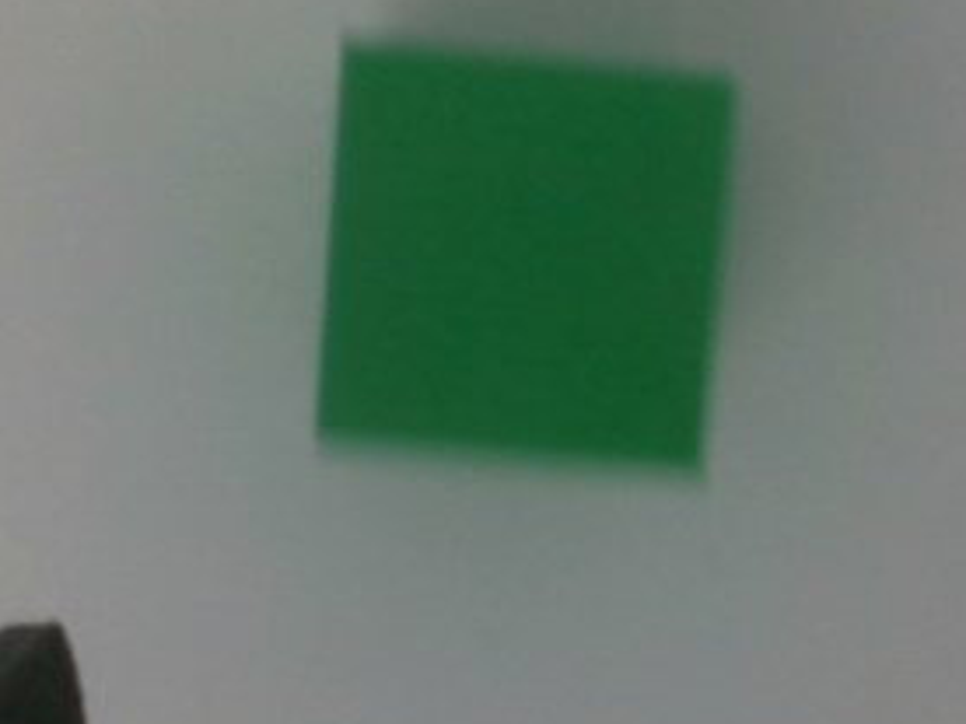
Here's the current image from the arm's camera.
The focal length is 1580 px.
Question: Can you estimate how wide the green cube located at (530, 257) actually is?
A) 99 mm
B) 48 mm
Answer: B) 48 mm

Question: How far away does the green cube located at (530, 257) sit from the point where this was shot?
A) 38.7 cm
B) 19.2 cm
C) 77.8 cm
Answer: B) 19.2 cm

